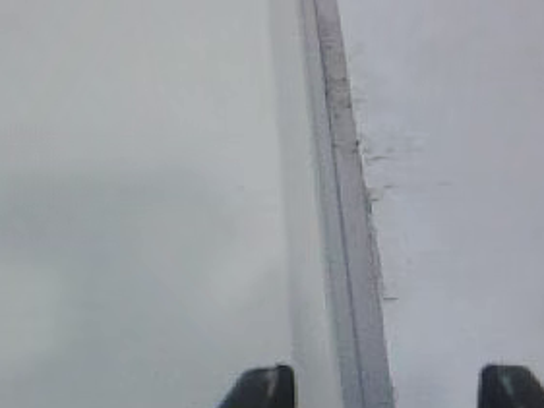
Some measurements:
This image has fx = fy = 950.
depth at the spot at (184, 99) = 43 cm.
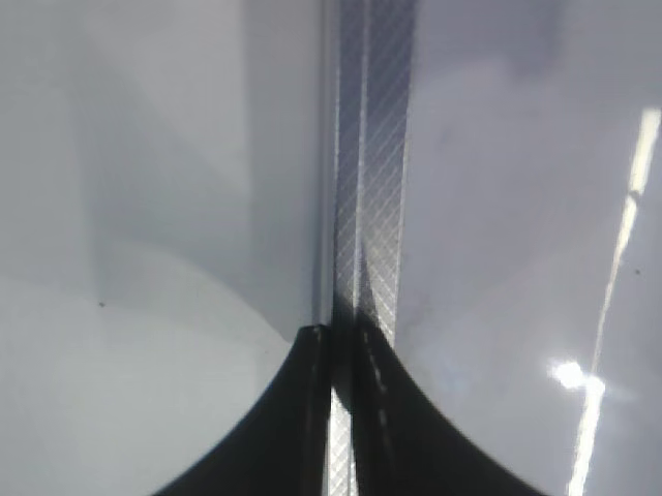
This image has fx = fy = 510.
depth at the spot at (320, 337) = 11 cm.
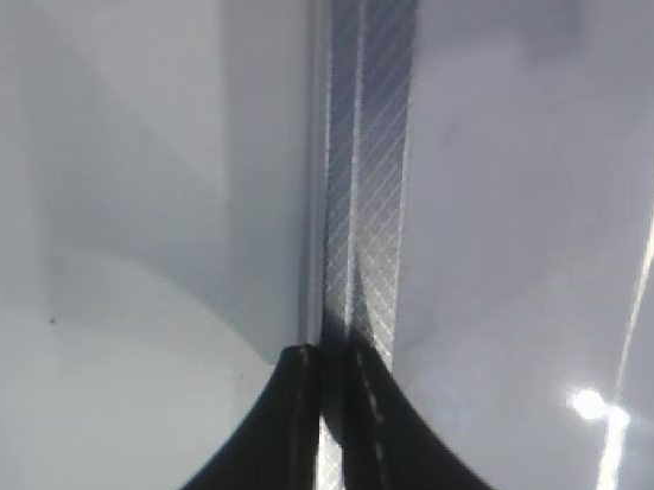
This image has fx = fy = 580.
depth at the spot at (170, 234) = 12 cm.
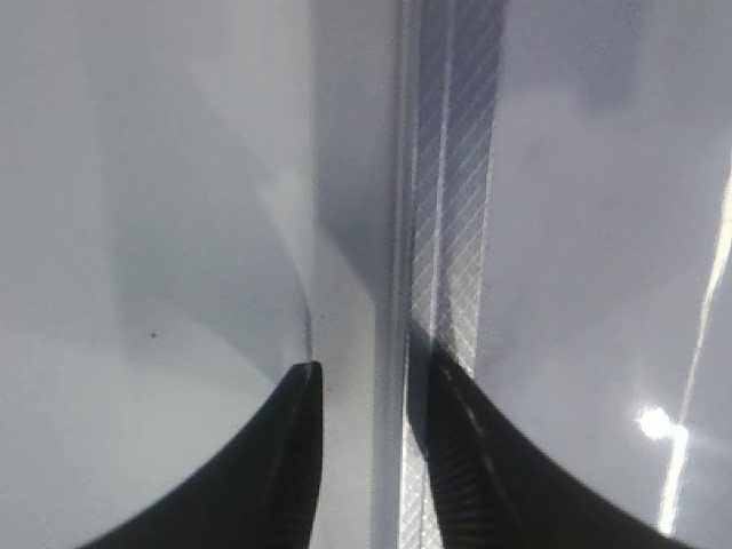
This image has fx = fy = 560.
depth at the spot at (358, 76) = 11 cm.
